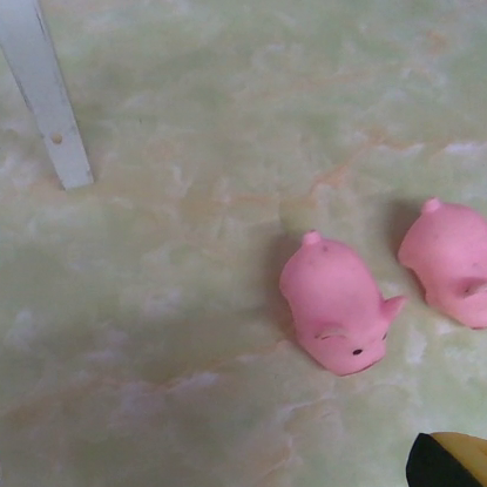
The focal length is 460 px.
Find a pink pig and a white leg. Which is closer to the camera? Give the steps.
Pink pig: at (343, 316), depth ~ 14.7 cm
White leg: at (17, 20), depth ~ 10.4 cm
Comparison: 10.4 < 14.7
Closer to the camera: white leg
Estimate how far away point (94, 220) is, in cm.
17.7
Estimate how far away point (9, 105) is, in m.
0.188
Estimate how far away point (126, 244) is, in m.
0.174
